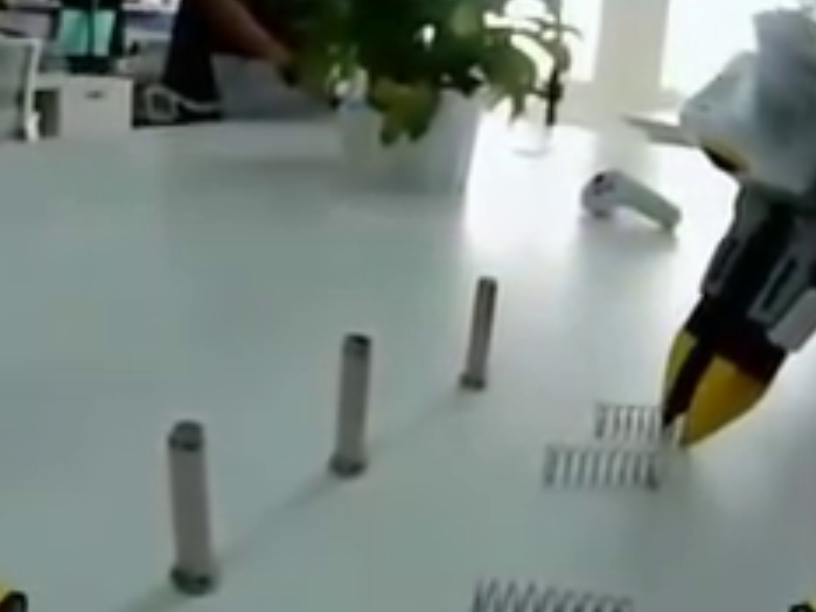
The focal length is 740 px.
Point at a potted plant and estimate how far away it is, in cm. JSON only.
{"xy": [415, 36], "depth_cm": 84.8}
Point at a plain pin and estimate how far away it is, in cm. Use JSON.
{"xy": [187, 445], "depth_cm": 19.8}
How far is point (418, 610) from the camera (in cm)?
22.2
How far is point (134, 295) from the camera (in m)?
0.478
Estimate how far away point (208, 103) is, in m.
1.608
